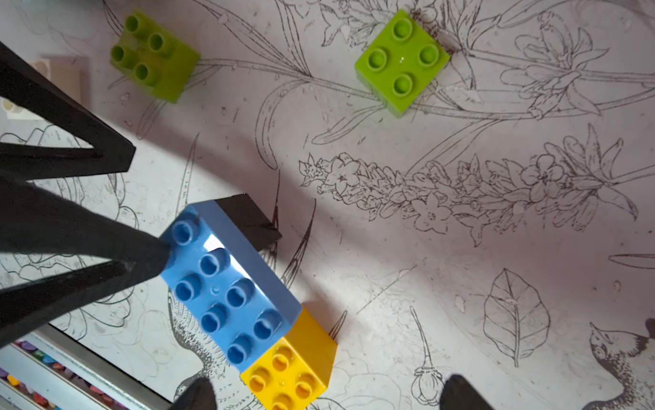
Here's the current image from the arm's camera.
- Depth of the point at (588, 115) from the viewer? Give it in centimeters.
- 15.7 cm.
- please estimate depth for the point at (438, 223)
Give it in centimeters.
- 17.3 cm.
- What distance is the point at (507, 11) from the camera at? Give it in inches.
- 6.3 in.
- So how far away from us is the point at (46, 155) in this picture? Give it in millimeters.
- 147 mm.
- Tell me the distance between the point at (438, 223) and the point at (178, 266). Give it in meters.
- 0.129 m.
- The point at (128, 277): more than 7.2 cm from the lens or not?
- Yes.
